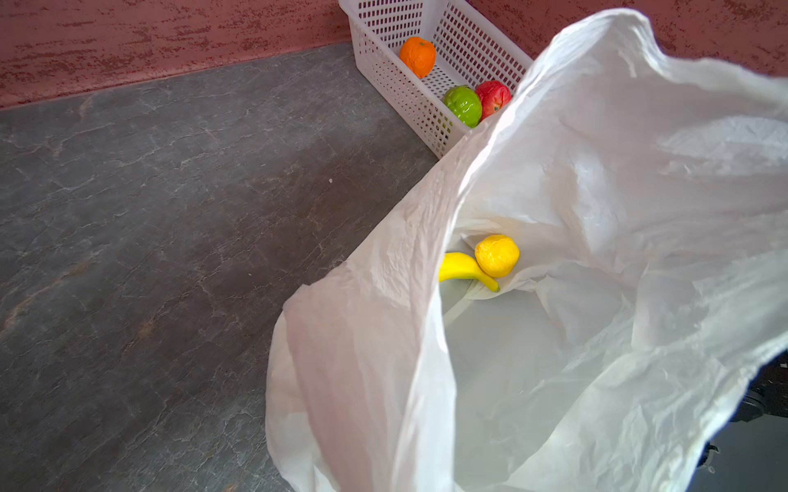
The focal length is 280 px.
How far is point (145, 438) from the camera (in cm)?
25.1
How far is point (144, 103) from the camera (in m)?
0.41
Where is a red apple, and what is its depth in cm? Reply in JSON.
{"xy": [493, 93], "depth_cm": 50.3}
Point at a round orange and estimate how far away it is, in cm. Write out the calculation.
Pixel: (417, 53)
Edges: (406, 41), (432, 67)
Span in pixels = sqrt((432 - 406)**2 + (67 - 41)**2) = 37 px
True span ~ 6.8 cm
Depth = focal length * true span / span in pixels = 280 * 6.8 / 37 = 51.5 cm
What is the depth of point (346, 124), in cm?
48.2
